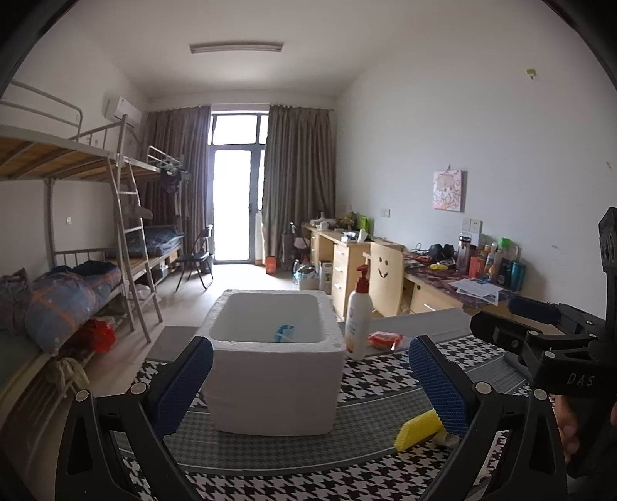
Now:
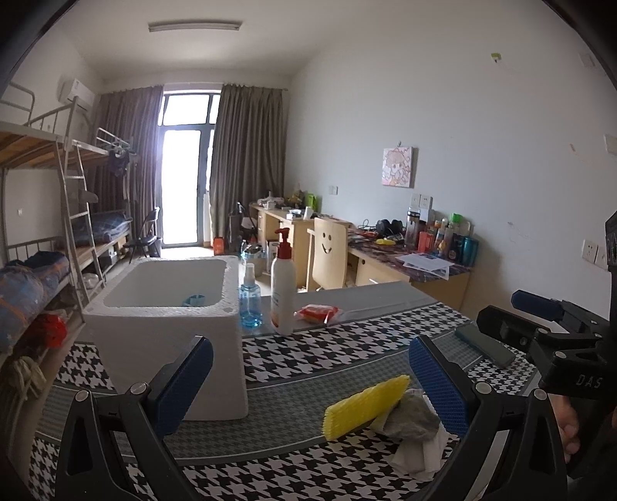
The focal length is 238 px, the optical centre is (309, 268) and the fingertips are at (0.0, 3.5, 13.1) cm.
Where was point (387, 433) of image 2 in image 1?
[448, 444]
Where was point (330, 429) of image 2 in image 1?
[402, 442]
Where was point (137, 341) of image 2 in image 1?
[249, 372]
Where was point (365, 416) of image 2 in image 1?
[430, 430]
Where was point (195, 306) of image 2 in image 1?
[295, 338]
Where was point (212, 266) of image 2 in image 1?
[303, 300]
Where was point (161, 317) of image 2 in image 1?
[278, 352]
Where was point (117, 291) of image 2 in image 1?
[218, 324]
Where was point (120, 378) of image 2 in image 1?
[223, 401]
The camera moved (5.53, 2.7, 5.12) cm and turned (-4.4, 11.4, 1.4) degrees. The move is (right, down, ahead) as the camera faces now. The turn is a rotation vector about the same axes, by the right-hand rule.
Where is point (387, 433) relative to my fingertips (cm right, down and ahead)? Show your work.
Same point in image 1: (448, 444)
Lens distortion: too large to triangulate
Depth by eye ≈ 21.0 cm
Right of the camera ≈ 8.8 cm
Down from the camera ≈ 18.6 cm
From the fingertips = (right, down, depth) − fingertips = (8.8, 18.6, 21.0) − (0.0, 3.5, 13.1) = (8.8, 15.1, 7.9) cm
Between the fingers? no
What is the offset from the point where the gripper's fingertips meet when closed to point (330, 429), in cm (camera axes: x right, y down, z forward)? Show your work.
Same point in image 1: (402, 442)
Lens distortion: too large to triangulate
Depth by eye ≈ 21.9 cm
Right of the camera ≈ 2.3 cm
Down from the camera ≈ 17.9 cm
From the fingertips = (right, down, depth) − fingertips = (2.3, 17.9, 21.9) − (0.0, 3.5, 13.1) = (2.3, 14.4, 8.8) cm
Between the fingers? no
